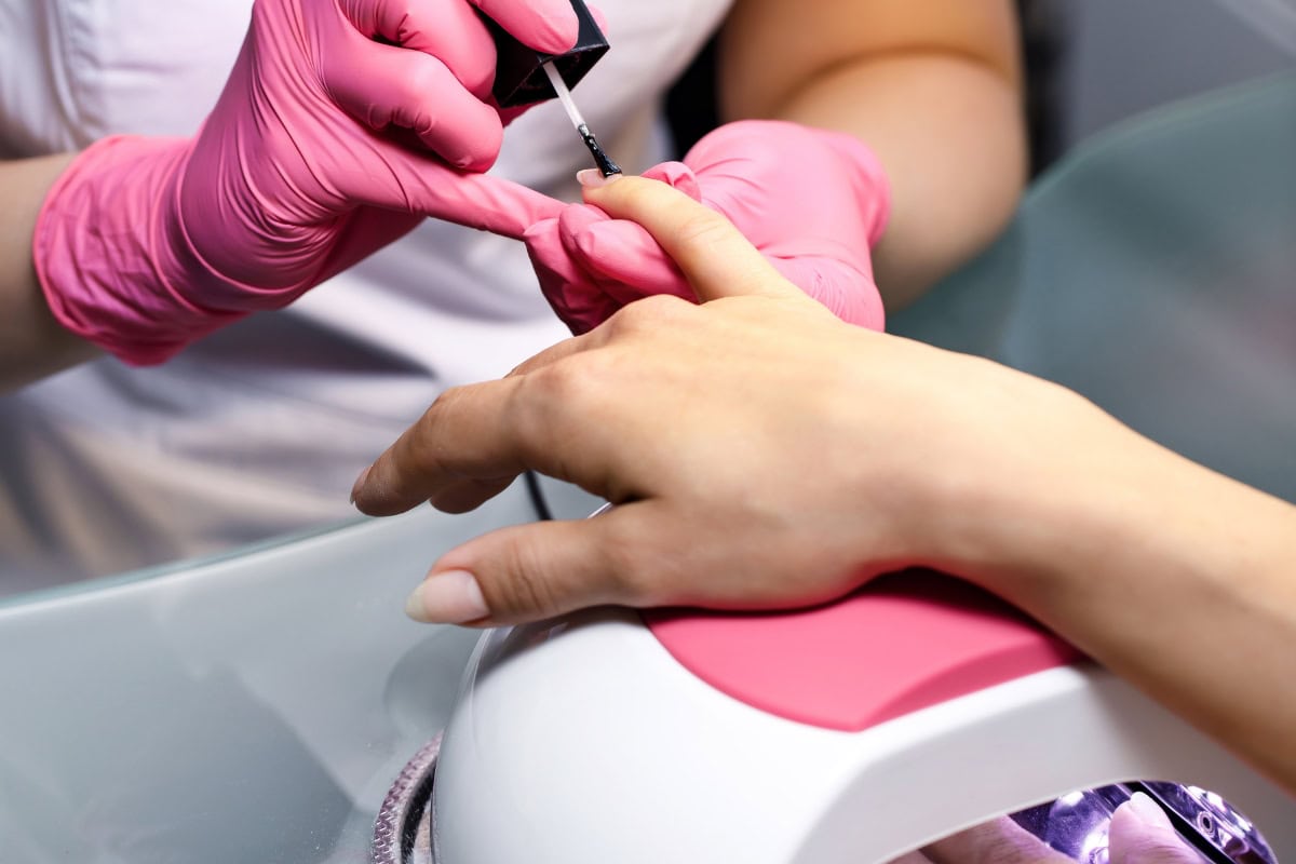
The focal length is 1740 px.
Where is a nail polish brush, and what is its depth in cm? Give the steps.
Pixel: (581, 123)
Edge pixels: (544, 64), (610, 175)
Apparent size = √((610 − 544)² + (175 − 64)²) = 129 px
Physical size ≈ 3.3 cm
Depth = focal length × physical size ÷ apparent size = 1740 × 3.3 ÷ 129 = 44.5 cm
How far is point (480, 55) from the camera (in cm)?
43.7
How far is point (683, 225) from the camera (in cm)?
39.5
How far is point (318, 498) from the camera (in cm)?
57.5
